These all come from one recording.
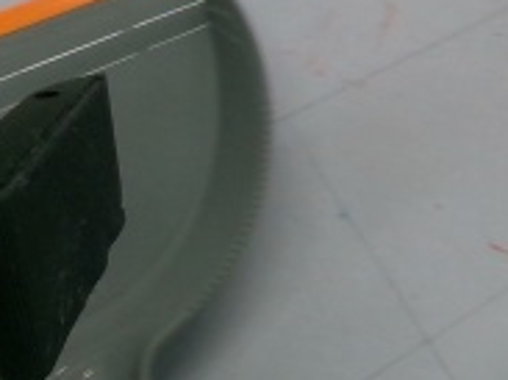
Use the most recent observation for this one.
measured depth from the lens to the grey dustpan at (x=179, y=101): 22.4 centimeters.
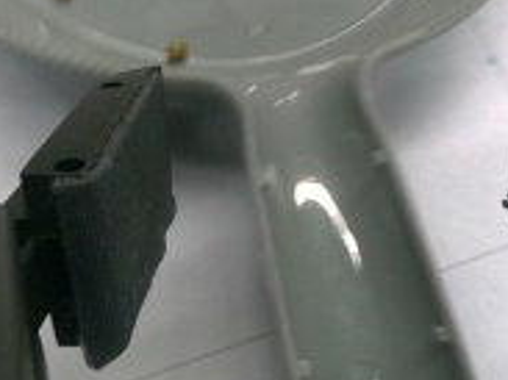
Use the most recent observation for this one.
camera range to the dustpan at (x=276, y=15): 16.6 centimeters.
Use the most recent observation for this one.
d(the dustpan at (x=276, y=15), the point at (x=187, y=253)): 7.1 centimeters.
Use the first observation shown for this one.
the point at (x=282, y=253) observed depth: 20.3 centimeters.
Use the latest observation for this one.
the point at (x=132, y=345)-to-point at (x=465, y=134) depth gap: 2.1 centimeters.
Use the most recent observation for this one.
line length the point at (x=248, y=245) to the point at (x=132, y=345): 3.3 centimeters.
